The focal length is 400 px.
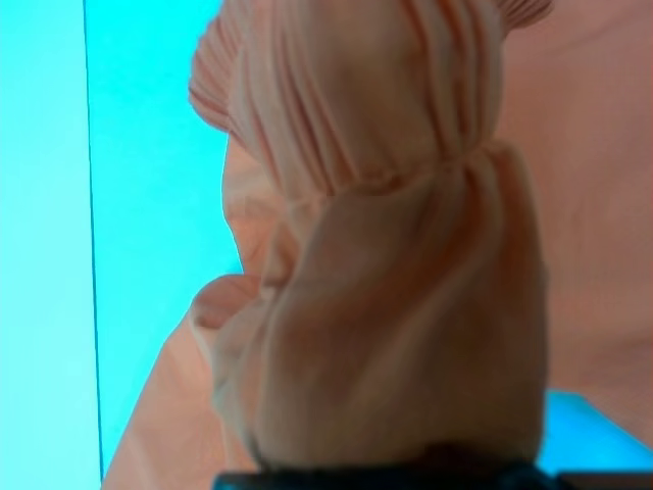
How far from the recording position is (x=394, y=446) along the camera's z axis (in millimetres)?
97

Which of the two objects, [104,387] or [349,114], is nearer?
[349,114]

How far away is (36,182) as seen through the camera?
335 mm

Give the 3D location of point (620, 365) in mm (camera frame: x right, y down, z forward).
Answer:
(162, 67, 219)

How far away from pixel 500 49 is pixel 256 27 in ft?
0.260

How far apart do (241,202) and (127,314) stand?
106 mm

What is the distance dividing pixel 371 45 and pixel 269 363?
9.6cm

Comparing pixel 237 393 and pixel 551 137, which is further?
pixel 551 137

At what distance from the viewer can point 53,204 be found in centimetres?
31.8

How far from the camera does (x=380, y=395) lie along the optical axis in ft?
0.326

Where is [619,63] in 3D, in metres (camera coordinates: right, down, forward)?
(0.168, -0.103, 0.228)

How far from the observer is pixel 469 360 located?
10.2 centimetres

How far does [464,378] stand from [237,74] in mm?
127

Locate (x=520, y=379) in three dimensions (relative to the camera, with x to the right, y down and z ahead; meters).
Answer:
(0.050, 0.035, 0.103)

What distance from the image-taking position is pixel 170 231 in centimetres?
25.7

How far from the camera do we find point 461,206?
4.48 inches

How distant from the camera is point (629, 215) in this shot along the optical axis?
224mm

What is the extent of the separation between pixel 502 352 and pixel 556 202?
0.170 meters

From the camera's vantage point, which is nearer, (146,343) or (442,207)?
(442,207)

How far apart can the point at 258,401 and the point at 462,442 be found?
53mm

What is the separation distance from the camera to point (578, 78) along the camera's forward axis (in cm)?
23.8
